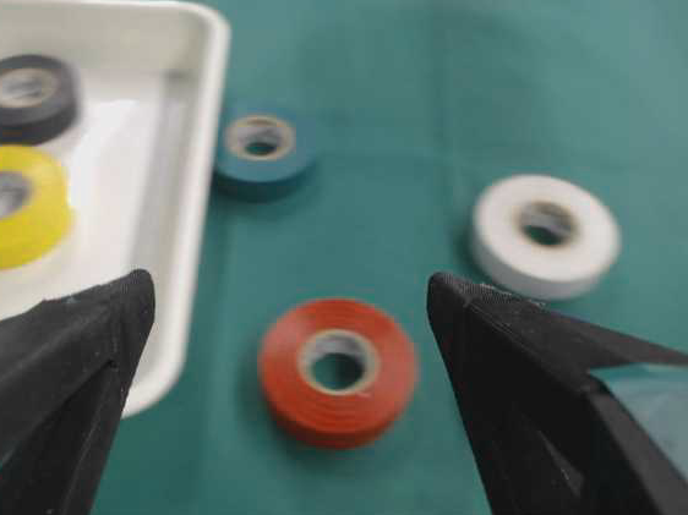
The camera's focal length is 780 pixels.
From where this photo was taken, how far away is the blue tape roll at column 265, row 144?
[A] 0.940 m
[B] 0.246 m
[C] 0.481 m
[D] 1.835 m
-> [C] 0.481 m
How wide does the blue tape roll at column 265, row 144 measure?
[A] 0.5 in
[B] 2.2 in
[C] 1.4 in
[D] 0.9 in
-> [B] 2.2 in
